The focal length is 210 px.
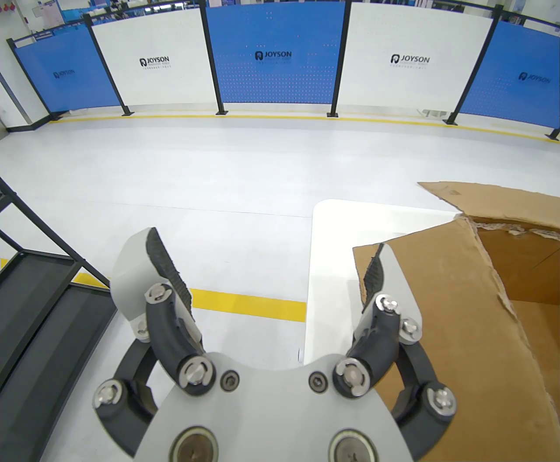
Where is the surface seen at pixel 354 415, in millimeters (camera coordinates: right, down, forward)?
(21, 46, 51)

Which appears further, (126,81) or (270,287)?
(126,81)

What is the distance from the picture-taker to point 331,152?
2.022m

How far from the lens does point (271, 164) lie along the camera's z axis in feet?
6.217

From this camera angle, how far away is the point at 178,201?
61.81 inches

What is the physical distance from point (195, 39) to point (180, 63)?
34.2 cm

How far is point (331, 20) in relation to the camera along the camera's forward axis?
6.479 ft

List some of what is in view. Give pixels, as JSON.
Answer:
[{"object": "black rack", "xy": [30, 301]}]

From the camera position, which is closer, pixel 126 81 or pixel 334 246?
pixel 334 246

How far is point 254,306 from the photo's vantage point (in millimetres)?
1053

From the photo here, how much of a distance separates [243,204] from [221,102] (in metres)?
1.965

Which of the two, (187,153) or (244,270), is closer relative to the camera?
(244,270)

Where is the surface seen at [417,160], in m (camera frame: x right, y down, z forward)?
(1.373, -0.716, 1.923)

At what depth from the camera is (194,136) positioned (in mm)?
2312

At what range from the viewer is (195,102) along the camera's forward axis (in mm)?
2744

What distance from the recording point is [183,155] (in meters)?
2.032

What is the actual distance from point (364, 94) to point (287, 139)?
116.5 cm

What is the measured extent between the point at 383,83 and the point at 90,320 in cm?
333.1
